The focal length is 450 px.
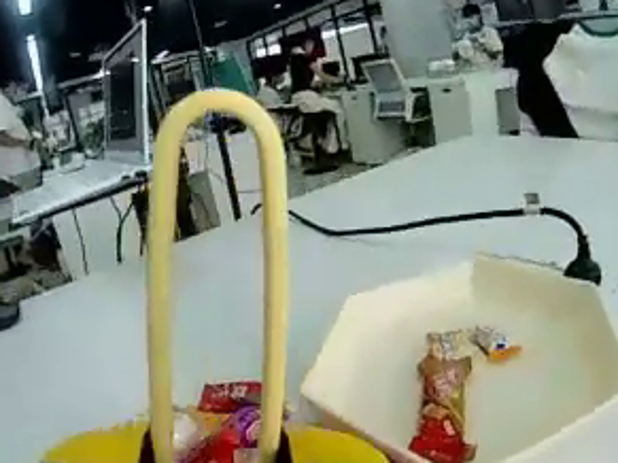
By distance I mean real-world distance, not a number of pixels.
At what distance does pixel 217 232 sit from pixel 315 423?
1.531 ft

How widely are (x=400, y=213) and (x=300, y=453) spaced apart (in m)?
0.54

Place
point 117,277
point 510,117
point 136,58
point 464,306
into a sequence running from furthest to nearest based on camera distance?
1. point 510,117
2. point 136,58
3. point 117,277
4. point 464,306

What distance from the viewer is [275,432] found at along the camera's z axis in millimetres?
94

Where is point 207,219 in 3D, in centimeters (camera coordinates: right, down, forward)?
(-53.0, -6.1, 229.1)

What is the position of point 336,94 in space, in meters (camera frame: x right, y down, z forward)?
(0.304, -1.339, 4.281)

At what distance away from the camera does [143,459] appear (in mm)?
81

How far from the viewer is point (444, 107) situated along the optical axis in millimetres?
3272

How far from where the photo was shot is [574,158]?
691 millimetres

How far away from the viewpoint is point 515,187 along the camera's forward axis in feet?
2.00

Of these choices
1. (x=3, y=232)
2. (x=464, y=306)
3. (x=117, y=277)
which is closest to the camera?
(x=464, y=306)

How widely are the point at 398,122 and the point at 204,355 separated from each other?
12.681 feet

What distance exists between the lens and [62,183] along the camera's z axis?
31.65 inches

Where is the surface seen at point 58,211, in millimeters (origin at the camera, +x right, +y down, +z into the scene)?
(-380, -31, 607)

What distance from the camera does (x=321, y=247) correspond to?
21.54 inches

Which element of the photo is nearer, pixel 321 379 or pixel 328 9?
pixel 321 379

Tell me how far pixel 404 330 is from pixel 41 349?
0.36 metres

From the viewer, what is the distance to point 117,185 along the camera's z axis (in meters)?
0.66

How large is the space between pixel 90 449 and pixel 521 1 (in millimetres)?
3942

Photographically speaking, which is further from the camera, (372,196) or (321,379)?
(372,196)

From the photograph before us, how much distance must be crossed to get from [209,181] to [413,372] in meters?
2.03

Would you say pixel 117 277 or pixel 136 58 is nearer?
pixel 117 277

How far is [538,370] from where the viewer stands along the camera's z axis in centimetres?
25.3
